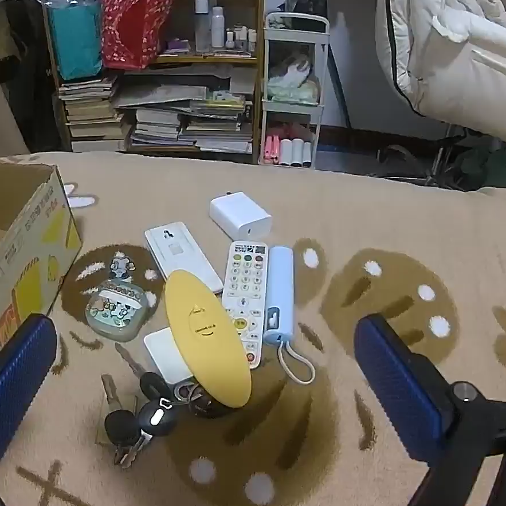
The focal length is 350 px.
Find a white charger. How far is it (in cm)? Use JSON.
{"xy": [240, 215], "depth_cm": 40.6}
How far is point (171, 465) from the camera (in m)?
0.220
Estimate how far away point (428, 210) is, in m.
0.442
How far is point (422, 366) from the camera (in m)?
0.069
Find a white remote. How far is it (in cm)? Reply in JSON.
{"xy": [244, 293], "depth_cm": 33.1}
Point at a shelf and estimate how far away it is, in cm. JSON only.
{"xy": [161, 52], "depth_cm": 100.5}
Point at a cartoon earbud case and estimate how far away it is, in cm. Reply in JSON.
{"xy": [111, 306], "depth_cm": 31.0}
